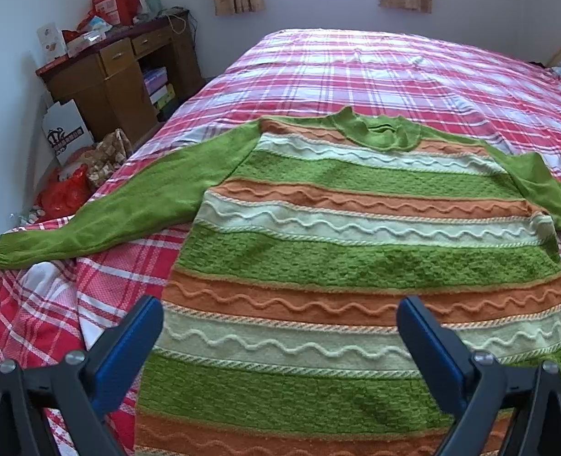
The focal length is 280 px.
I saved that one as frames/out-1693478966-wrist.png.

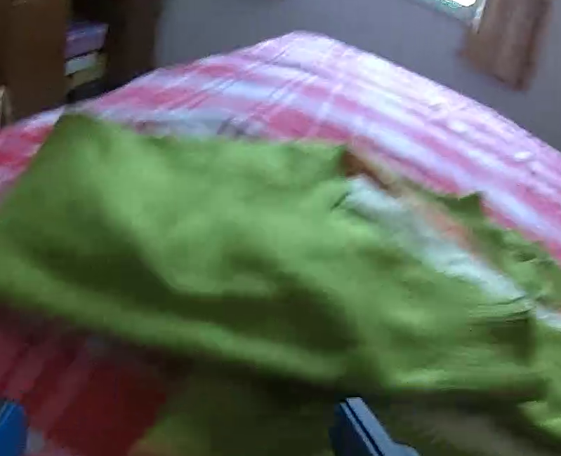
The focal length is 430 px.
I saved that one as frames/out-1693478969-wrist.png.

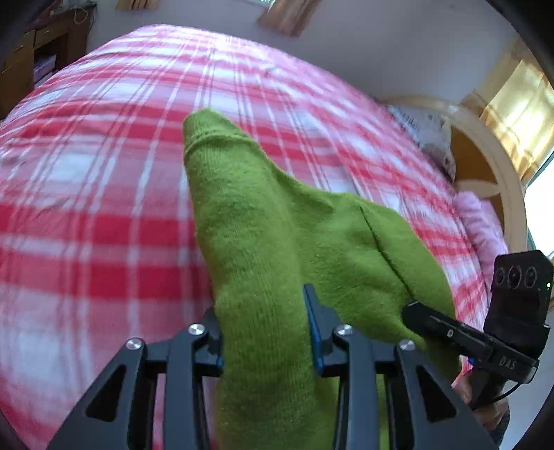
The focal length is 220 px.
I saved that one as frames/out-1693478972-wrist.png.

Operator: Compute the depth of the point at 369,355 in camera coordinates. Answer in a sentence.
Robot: The distance from the camera to the point at 369,355 is 2.5 in.
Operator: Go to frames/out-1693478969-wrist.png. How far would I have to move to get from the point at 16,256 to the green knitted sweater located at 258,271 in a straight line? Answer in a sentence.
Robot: The vector from the point at 16,256 to the green knitted sweater located at 258,271 has a length of 3.6 in.
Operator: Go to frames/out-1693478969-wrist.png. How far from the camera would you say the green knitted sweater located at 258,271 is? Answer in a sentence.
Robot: The estimated depth of the green knitted sweater located at 258,271 from the camera is 6.2 in.
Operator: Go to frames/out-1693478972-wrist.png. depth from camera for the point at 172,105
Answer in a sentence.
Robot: The camera's distance to the point at 172,105 comes out to 9.7 in.
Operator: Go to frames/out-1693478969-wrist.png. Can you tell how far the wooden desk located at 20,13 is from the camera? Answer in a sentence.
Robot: In camera coordinates, the wooden desk located at 20,13 has a depth of 44.1 in.
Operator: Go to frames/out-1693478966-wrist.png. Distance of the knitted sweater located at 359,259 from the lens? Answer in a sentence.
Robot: From the lens, the knitted sweater located at 359,259 is about 9.3 in away.
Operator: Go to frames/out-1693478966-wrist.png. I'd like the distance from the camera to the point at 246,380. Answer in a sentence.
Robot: The camera sees the point at 246,380 at a depth of 7.3 in.
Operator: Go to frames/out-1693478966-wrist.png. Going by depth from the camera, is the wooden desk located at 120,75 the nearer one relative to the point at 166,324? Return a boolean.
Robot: False
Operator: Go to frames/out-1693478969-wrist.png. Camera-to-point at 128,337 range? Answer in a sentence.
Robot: Seen from the camera, the point at 128,337 lies at a depth of 5.1 in.
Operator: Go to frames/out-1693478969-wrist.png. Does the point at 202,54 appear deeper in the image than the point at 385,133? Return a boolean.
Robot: True
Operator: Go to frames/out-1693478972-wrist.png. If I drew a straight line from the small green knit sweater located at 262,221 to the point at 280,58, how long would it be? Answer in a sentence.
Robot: As the crow flies, the small green knit sweater located at 262,221 to the point at 280,58 is 39.3 in.
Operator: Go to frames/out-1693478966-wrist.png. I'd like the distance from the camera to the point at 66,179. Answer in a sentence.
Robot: Judging by eye, the point at 66,179 is 48.7 in from the camera.
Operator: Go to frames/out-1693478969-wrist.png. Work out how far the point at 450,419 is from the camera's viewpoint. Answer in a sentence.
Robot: The point at 450,419 appears at a camera distance of 6.0 in.
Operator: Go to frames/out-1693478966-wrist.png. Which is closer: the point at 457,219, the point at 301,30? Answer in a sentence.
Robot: Of the two, the point at 457,219 and the point at 301,30, the one nearest the camera is the point at 457,219.
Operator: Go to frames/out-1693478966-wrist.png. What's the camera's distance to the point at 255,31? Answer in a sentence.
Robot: Relative to the camera, the point at 255,31 sits at a depth of 72.0 in.
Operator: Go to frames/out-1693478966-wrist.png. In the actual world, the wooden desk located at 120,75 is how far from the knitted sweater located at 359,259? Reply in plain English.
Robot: Straight-line distance, the wooden desk located at 120,75 to the knitted sweater located at 359,259: 65.2 in.
